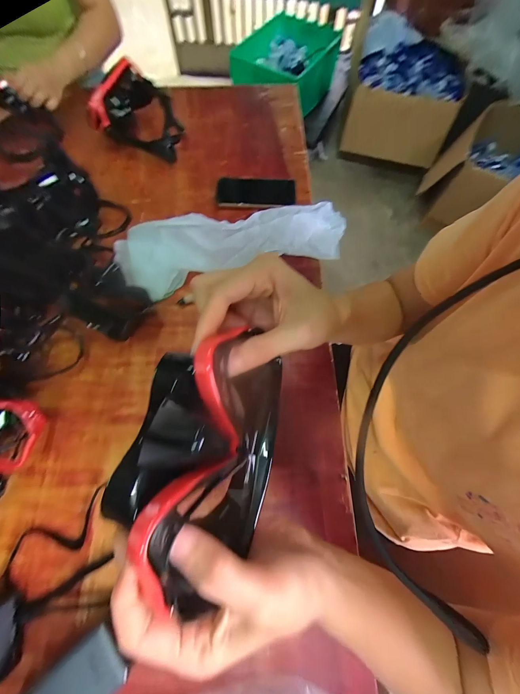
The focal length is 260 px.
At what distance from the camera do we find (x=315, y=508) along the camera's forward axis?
0.33 metres

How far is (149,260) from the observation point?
17.83 inches

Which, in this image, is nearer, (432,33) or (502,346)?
(502,346)

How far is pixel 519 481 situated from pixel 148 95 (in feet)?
2.96

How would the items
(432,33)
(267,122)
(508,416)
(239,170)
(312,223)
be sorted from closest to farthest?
(508,416) → (312,223) → (239,170) → (267,122) → (432,33)

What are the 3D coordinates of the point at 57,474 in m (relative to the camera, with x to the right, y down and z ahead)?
(-0.268, 0.169, 0.347)

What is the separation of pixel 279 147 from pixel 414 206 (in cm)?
102.6

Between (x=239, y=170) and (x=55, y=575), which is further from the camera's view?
(x=239, y=170)

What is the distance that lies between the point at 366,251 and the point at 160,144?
3.849 feet

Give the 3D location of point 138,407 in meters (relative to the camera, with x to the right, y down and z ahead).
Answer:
(-0.175, 0.086, 0.375)

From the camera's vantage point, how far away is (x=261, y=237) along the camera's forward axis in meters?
0.45

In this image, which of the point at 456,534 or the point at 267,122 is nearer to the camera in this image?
the point at 456,534

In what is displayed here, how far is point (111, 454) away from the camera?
35.4 cm

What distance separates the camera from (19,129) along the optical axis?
55.4cm

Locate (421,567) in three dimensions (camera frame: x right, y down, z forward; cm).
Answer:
(22.8, 31.1, 36.9)

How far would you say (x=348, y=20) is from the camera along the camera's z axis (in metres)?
1.78

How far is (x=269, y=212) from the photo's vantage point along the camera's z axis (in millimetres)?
487

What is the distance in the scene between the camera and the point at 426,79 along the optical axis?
4.336 feet

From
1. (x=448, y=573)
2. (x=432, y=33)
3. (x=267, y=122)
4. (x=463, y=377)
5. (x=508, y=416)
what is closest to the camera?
(x=508, y=416)

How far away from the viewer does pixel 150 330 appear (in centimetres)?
41.9

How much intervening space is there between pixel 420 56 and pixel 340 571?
2137mm

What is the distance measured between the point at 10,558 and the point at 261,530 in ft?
1.17

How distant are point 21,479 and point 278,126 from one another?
31.94 inches
